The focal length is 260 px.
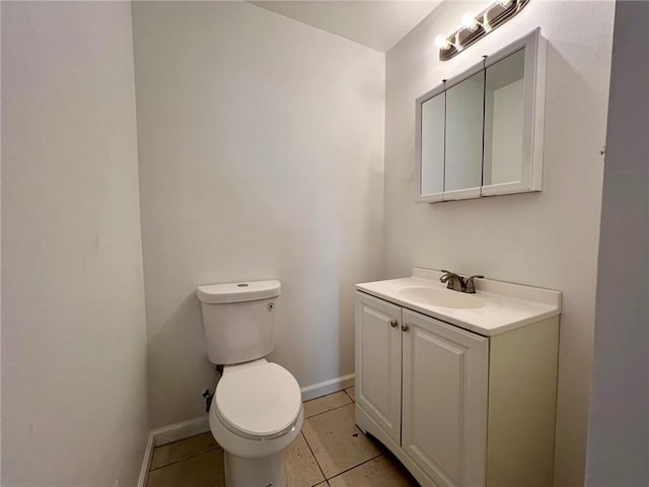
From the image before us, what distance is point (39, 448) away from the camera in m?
0.47

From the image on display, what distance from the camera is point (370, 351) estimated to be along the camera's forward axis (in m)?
1.37

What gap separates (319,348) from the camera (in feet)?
5.81

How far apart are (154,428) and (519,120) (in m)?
2.29

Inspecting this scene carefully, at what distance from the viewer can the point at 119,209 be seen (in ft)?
3.18

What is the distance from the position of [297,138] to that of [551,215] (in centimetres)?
132

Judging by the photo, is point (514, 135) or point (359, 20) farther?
point (359, 20)

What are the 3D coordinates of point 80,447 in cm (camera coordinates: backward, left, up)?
(-62, 58, -48)

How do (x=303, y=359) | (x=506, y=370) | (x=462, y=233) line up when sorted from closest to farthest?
1. (x=506, y=370)
2. (x=462, y=233)
3. (x=303, y=359)

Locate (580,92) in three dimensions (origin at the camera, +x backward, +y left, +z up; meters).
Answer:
(-0.95, -0.93, 0.55)

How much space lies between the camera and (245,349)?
138 centimetres

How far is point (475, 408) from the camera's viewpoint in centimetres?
88

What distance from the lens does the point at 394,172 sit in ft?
5.96

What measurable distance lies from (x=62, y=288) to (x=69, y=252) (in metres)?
0.09

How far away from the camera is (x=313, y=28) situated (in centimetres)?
160

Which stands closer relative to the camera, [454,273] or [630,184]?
[630,184]

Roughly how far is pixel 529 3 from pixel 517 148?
585 millimetres

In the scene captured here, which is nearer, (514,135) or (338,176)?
(514,135)

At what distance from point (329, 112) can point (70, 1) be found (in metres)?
1.26

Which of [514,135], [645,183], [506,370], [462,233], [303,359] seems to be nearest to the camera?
[645,183]

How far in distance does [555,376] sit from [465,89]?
1334 mm

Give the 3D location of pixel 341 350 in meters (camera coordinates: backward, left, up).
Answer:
(-1.85, -0.12, -0.76)

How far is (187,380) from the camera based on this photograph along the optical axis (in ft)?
4.71
